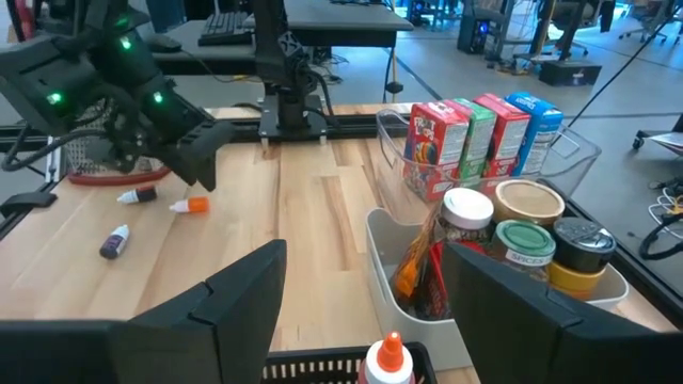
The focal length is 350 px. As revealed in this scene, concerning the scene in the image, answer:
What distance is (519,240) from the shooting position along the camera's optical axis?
0.270 m

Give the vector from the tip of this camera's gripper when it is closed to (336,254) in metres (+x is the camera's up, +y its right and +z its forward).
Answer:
(-0.053, -0.013, 0.299)

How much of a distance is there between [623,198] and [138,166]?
2.392 m

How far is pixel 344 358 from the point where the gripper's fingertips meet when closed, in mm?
181

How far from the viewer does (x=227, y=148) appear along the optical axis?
2.049ft

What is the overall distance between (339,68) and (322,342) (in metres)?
3.930

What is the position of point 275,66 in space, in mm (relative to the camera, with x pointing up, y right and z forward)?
(208, -103, 565)

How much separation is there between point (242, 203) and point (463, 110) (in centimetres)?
32.7

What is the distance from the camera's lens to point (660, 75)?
3952 mm

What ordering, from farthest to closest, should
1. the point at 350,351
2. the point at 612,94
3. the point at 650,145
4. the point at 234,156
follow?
the point at 612,94
the point at 650,145
the point at 234,156
the point at 350,351

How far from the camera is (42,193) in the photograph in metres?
0.486

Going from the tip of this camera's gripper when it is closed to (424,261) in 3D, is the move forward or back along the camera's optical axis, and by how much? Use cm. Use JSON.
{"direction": "forward", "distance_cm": 19.0}

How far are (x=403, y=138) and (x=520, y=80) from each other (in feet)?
12.771

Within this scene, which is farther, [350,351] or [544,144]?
[544,144]

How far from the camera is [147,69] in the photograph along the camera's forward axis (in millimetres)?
369

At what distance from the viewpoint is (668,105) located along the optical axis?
316.6cm

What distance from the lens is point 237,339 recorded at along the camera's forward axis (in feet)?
0.225

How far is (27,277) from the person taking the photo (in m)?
0.369

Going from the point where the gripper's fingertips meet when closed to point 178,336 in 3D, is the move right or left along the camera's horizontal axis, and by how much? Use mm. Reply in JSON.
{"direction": "left", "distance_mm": 33}

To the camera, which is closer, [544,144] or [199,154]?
[199,154]

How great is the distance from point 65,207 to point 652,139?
3202mm

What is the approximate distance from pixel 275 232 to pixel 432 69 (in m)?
4.092

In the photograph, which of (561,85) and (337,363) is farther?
(561,85)

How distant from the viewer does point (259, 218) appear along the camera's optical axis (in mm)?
463

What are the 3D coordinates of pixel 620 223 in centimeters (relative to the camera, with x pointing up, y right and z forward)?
(-15.4, 145.4, 176.5)

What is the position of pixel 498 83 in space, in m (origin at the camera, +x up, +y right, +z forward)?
(1.162, 1.690, 3.631)

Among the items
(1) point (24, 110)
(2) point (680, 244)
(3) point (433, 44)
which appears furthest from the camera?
(3) point (433, 44)
